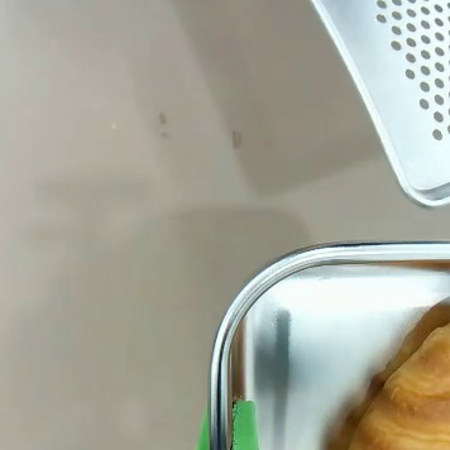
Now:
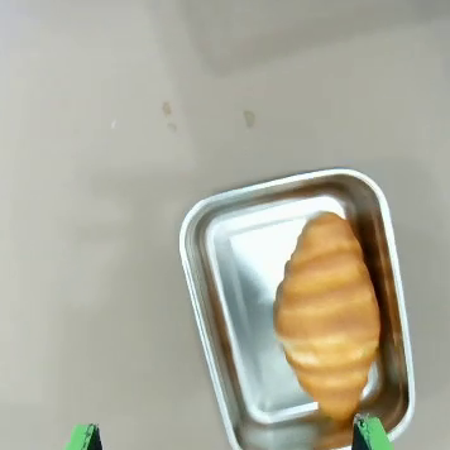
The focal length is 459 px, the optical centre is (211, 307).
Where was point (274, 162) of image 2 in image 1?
[253, 184]
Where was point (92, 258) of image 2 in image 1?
[70, 249]
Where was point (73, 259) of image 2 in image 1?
[52, 248]
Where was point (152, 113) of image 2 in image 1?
[147, 121]
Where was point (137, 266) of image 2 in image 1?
[111, 262]
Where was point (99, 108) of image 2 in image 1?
[98, 108]
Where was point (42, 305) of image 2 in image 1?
[14, 287]
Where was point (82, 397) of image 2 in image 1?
[41, 381]
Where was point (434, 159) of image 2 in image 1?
[396, 201]
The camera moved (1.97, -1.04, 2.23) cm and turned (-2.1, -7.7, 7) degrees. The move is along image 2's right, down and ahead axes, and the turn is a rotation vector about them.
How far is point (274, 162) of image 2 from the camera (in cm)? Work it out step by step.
Match in image 1: (253, 184)
Lens distortion: too large to triangulate
Estimated depth: about 30.5 cm
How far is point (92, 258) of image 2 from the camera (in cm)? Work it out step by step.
Match in image 1: (70, 249)
Lens distortion: too large to triangulate
Estimated depth: about 33.0 cm
